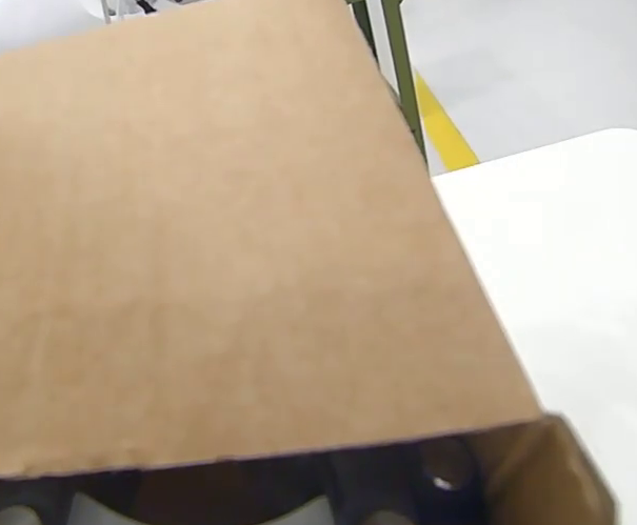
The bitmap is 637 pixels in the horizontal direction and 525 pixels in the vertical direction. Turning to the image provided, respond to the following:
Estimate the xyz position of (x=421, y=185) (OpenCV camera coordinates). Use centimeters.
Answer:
(1.5, -1.2, 7.9)

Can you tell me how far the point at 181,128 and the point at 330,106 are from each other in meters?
0.026

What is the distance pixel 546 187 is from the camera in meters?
0.516

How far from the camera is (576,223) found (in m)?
0.475

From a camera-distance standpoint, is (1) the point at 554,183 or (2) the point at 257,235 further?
(1) the point at 554,183

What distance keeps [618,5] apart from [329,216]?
99.96 inches

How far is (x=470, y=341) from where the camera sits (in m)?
0.067

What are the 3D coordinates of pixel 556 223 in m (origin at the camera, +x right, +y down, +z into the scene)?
(0.209, -0.037, 0.482)

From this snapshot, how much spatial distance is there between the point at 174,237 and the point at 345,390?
0.103 ft

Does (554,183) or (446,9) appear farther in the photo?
(446,9)

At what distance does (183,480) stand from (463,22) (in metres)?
2.683

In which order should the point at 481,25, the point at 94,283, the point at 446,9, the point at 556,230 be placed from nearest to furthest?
the point at 94,283
the point at 556,230
the point at 481,25
the point at 446,9

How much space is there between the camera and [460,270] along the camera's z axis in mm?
72

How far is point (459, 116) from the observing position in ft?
5.816

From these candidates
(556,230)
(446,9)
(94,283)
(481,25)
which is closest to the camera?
(94,283)

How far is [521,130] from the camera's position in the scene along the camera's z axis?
1.608 metres

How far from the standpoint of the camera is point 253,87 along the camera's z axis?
0.087 meters

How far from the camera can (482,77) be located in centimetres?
192.0

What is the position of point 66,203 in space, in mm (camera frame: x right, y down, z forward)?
(-39, -9, 72)

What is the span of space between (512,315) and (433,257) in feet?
1.257

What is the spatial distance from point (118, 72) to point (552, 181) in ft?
1.666

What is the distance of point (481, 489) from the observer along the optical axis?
0.249 feet

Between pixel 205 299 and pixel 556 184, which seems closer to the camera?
pixel 205 299
